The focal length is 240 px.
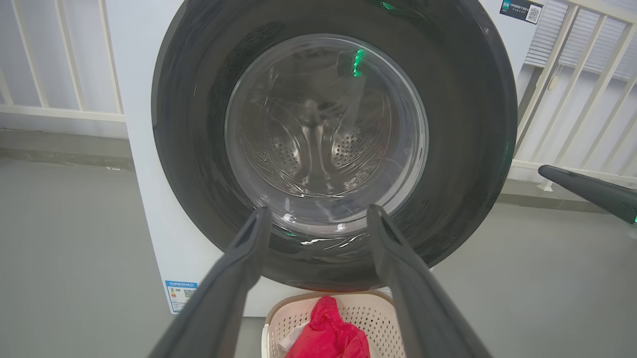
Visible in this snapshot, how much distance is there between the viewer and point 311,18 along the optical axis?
0.308 m

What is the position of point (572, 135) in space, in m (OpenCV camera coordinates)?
(1.465, -0.319, 1.326)

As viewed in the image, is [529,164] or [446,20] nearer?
[446,20]

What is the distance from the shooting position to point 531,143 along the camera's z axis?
53.72 inches

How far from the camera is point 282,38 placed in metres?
0.319

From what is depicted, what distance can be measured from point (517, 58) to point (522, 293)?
92.3 centimetres

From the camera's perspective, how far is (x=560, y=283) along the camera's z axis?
0.958 m

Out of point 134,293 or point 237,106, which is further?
point 134,293

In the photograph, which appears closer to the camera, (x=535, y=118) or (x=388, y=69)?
(x=388, y=69)

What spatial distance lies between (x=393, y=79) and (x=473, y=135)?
14.5cm

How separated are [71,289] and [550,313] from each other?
143.4cm

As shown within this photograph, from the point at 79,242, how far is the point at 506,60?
1.023m

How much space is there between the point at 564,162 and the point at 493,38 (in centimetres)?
169.6

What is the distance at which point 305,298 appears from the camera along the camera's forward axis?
0.516m

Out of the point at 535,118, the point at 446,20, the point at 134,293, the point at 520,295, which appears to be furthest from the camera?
the point at 535,118

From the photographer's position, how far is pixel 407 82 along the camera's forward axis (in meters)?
0.359

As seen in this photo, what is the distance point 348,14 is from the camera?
0.997 ft

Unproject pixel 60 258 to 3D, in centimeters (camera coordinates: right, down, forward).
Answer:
(-67.1, 17.5, 59.4)

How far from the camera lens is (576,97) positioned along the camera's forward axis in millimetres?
1237

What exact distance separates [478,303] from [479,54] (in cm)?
80.3

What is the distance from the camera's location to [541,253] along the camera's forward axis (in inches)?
44.57

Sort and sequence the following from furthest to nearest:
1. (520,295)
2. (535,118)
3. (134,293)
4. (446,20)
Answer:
(535,118), (520,295), (134,293), (446,20)

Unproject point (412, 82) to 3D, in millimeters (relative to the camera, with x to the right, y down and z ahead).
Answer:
(139, -162, 356)
